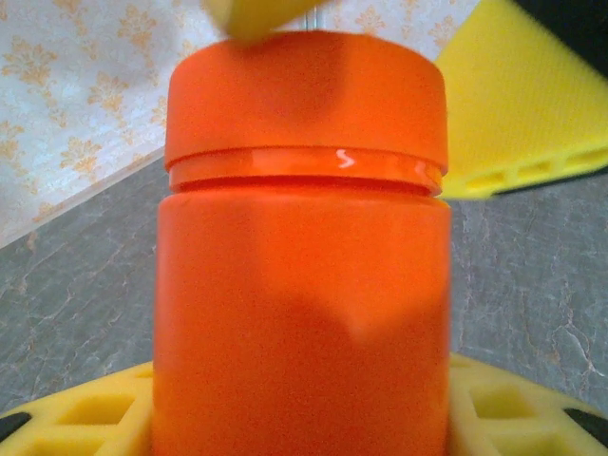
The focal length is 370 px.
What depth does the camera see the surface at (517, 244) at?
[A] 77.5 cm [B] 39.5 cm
[B]
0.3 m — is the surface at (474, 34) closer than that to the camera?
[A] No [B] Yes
[B]
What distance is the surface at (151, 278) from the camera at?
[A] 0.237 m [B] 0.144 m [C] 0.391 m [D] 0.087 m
[C]
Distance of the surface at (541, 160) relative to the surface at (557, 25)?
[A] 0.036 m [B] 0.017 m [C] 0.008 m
[A]
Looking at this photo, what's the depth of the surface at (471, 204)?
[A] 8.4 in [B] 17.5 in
[B]
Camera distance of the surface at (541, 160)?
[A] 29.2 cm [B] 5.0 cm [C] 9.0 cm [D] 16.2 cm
[C]
